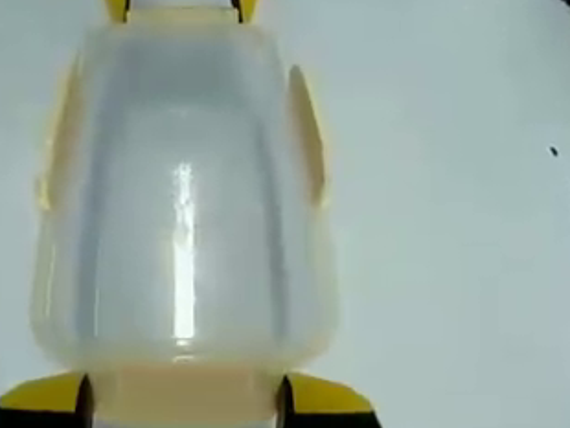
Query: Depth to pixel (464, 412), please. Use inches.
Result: 8.1 in.
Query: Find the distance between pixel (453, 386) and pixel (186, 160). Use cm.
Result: Roughly 21.9 cm in a straight line.
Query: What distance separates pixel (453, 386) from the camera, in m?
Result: 0.212 m from the camera.
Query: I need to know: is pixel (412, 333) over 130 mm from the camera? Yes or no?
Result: Yes.
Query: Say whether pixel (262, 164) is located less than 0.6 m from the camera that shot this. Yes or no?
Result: Yes.
